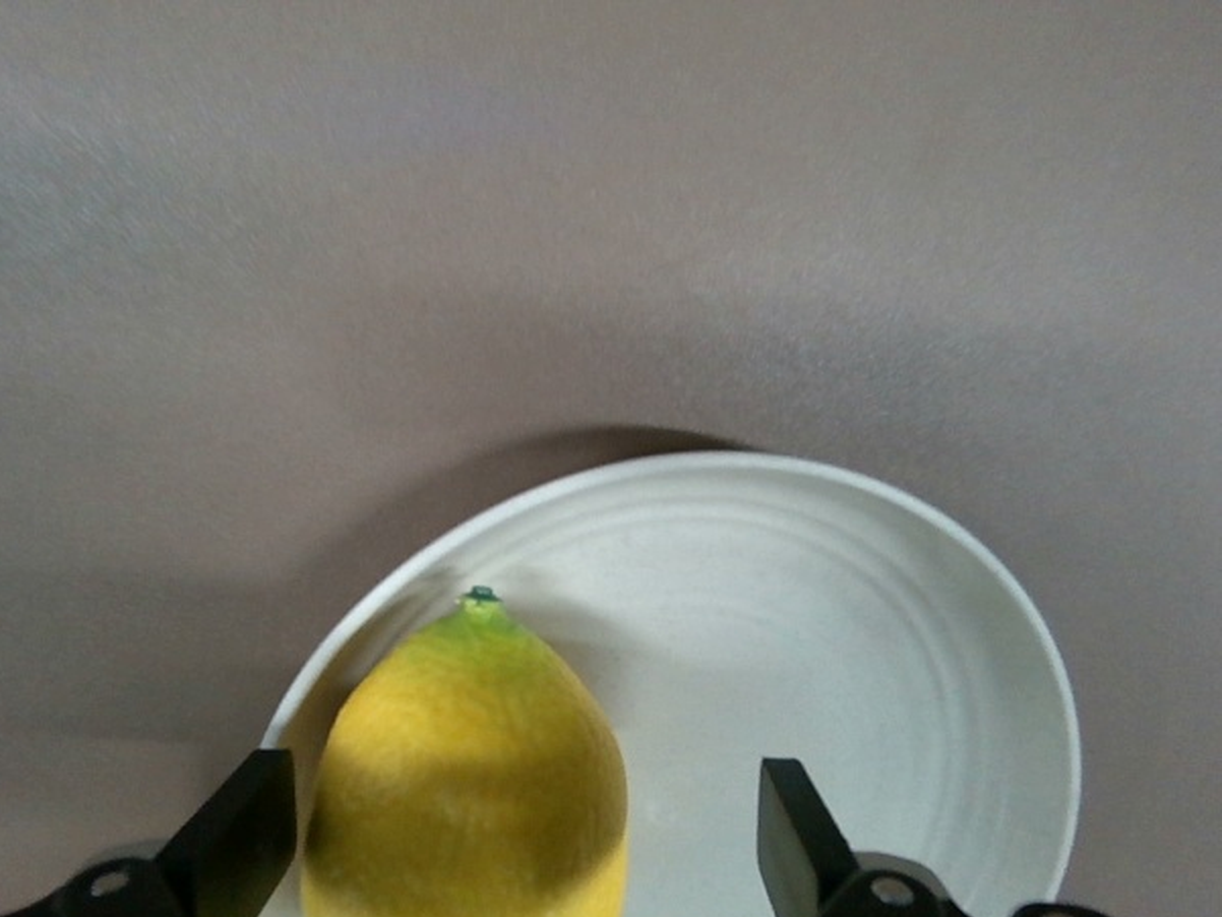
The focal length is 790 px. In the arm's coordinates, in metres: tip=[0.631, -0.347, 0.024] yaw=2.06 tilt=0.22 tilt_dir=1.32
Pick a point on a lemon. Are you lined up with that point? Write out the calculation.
Lemon: pixel (464, 844)
Where the gripper would land: (528, 794)
Offset right in the picture ~ -0.013 m
Offset up in the picture ~ 0.015 m, after correcting for the viewing angle (in raw pixels, the point is below the landing spot)
Picture right, in the arm's axes = (cos(yaw), sin(yaw)) = (cos(2.06), sin(2.06)) = (-0.470, 0.883)
Picture up, in the arm's axes = (-sin(yaw), cos(yaw)) = (-0.883, -0.470)
Move = offset right * picture right + offset up * picture up = -0.013 * (-0.470, 0.883) + 0.015 * (-0.883, -0.470) = (-0.007, -0.019) m
Target = tip + move = (0.631, -0.347) + (-0.007, -0.019) = (0.624, -0.366) m
Length of the move = sqrt((-0.007)**2 + (-0.019)**2) = 0.02025 m
Lined up (within 0.02 m)? 0.02025 >= 0.02, so no
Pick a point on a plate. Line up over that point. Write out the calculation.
Plate: pixel (749, 608)
Where the gripper would land: (528, 794)
Offset right in the picture ~ 0.056 m
Offset up in the picture ~ 0.028 m
Picture right, in the arm's axes = (cos(yaw), sin(yaw)) = (cos(2.06), sin(2.06)) = (-0.470, 0.883)
Picture up, in the arm's axes = (-sin(yaw), cos(yaw)) = (-0.883, -0.470)
Move = offset right * picture right + offset up * picture up = 0.056 * (-0.470, 0.883) + 0.028 * (-0.883, -0.470) = (-0.051, 0.036) m
Target = tip + move = (0.631, -0.347) + (-0.051, 0.036) = (0.580, -0.311) m
Length of the move = sqrt((-0.051)**2 + 0.036**2) = 0.062 m
Already lined up (within 0.02 m)? 0.062 >= 0.02, so no
